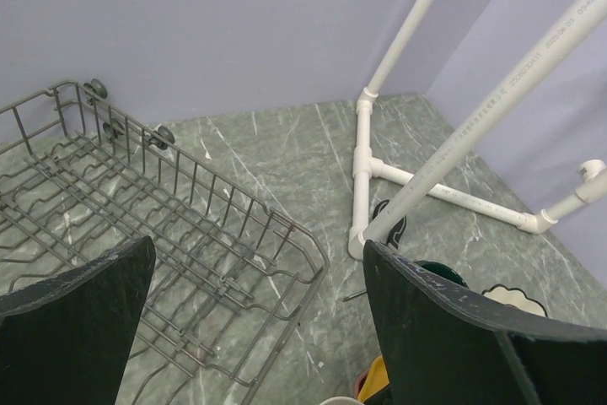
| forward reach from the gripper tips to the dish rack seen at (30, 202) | 21.6 centimetres |
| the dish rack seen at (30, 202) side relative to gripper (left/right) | Left |
